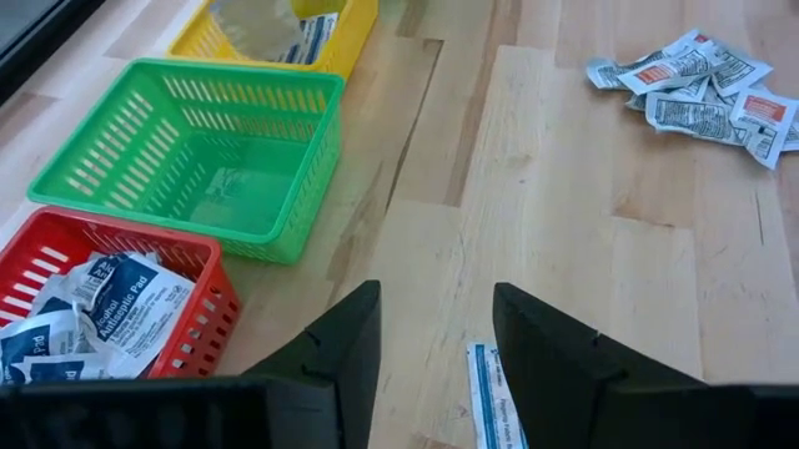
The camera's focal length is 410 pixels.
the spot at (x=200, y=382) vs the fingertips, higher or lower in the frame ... lower
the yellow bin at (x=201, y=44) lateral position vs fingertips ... 15.3 centimeters to the left
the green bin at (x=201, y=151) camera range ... 29.5 centimeters
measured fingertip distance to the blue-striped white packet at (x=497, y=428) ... 11.3 centimeters
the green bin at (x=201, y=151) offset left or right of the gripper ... 15.9 centimeters to the left
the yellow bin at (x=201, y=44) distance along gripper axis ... 21.4 centimeters
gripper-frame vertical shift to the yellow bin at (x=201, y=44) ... 8.1 centimeters up
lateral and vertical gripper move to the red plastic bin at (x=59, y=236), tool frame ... 19.5 centimeters to the left / 2.2 centimeters down
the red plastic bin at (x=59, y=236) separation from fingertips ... 22.2 centimeters
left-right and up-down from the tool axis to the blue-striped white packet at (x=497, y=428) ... 3.4 centimeters to the right / 9.6 centimeters down
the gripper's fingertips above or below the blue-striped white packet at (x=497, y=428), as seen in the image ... above
